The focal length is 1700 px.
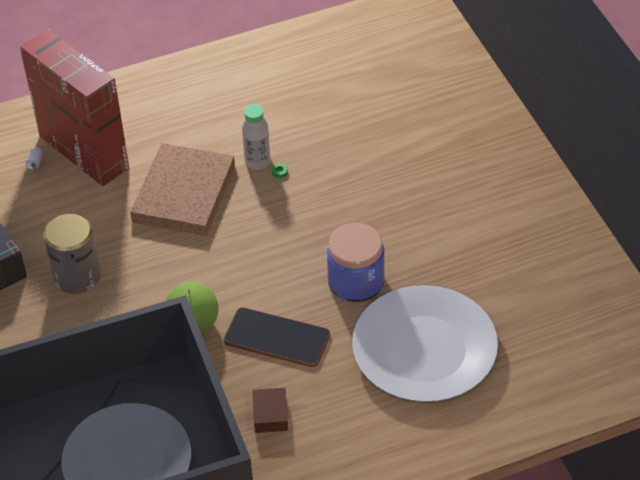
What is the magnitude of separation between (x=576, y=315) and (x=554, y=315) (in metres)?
0.03

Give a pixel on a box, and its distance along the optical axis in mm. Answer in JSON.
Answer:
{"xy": [75, 106], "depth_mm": 2663}

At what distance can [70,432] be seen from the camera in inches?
96.47

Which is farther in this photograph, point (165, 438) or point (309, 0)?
point (309, 0)

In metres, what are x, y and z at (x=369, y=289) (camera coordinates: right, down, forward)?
(0.075, 0.075, 2.573)

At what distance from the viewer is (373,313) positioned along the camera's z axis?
255.9cm

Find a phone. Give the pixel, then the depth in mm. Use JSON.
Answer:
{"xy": [277, 337], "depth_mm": 2546}

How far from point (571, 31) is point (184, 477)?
2.967ft

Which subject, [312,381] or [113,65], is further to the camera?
[113,65]

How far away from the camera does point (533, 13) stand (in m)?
2.70

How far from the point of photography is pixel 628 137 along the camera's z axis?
250.4cm

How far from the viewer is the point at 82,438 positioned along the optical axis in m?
2.43

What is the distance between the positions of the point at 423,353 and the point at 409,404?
3.62 inches

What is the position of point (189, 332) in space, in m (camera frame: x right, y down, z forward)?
(-0.188, 0.133, 2.450)

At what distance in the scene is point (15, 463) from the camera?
241.8cm

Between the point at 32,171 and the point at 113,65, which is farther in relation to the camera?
the point at 113,65

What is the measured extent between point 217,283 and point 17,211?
0.36m

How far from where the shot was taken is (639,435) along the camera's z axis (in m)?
2.82

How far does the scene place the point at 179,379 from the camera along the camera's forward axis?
2.51 metres
